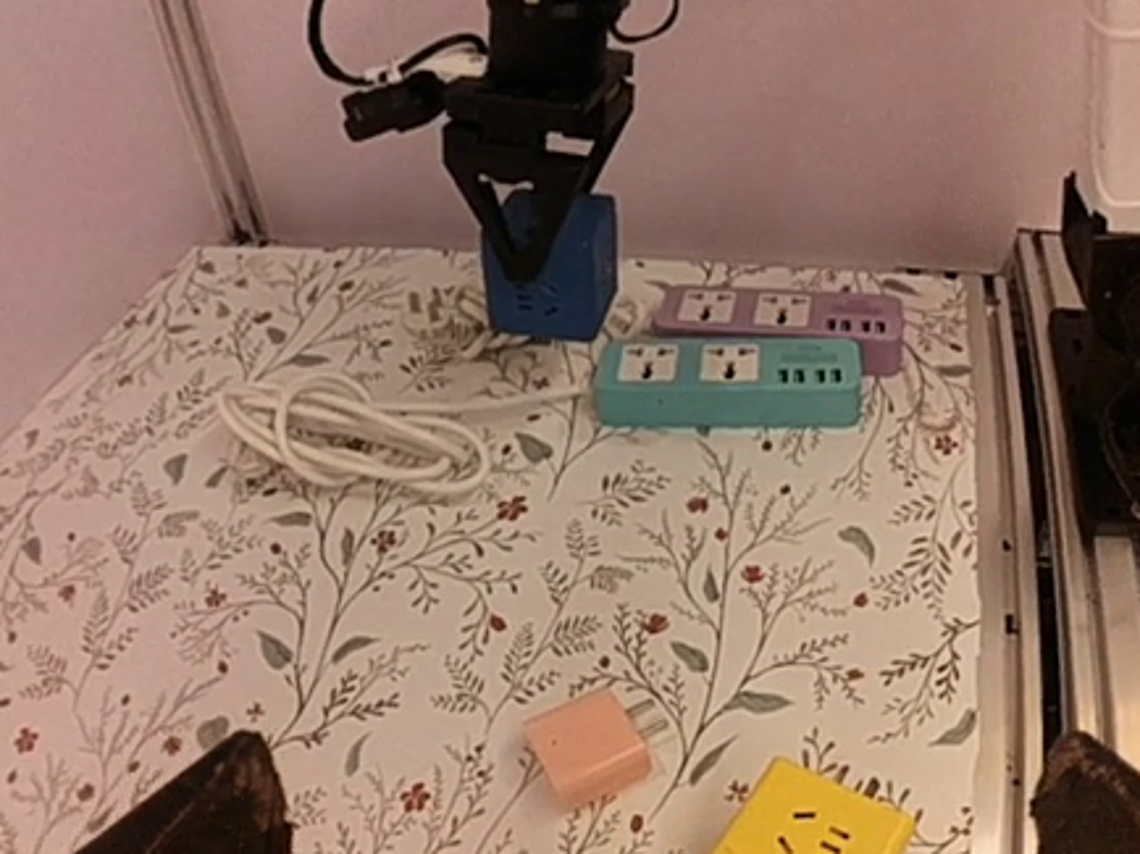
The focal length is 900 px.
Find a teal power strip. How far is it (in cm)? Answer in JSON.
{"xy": [655, 379], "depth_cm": 53.0}
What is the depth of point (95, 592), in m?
0.456
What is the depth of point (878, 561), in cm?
44.2
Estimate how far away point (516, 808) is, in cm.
35.0
